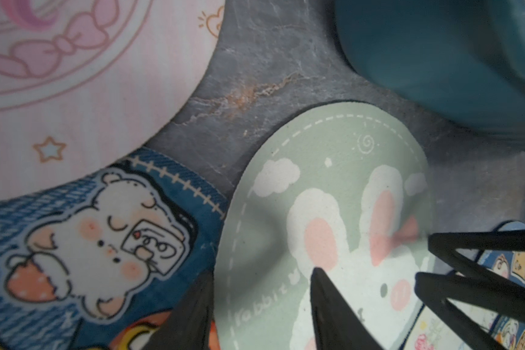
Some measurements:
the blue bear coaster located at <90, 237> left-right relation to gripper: Left.
